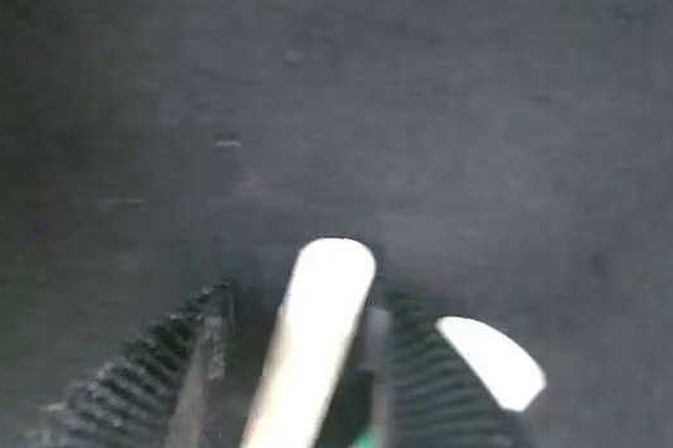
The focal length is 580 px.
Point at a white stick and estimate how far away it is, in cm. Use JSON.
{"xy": [332, 276], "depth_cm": 11.5}
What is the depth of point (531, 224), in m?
0.109
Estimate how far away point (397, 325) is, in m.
0.108
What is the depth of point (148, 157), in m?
0.106
